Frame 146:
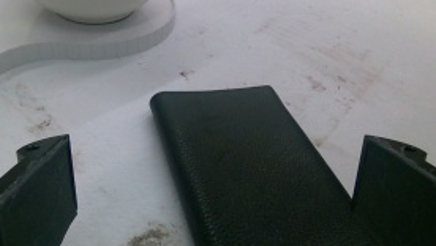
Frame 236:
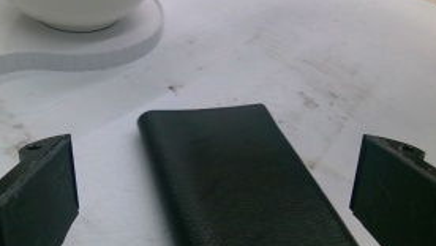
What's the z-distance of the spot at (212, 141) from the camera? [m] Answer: 0.215 m or so.
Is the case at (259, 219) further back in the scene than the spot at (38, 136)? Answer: no
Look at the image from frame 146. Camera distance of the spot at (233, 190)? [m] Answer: Depth: 0.187 m.
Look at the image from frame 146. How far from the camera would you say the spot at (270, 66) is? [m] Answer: About 0.322 m from the camera.
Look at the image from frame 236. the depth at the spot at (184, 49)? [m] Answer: It's 0.321 m away.
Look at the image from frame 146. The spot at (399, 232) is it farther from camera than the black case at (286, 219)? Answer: no
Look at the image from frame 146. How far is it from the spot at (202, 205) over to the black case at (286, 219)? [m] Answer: 0.044 m
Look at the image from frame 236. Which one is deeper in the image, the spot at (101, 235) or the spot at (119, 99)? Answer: The spot at (119, 99), it's more distant.
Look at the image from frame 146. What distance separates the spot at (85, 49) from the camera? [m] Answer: It's roughly 0.277 m from the lens.
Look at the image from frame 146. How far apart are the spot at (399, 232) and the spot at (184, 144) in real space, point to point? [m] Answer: About 0.135 m, straight-line.
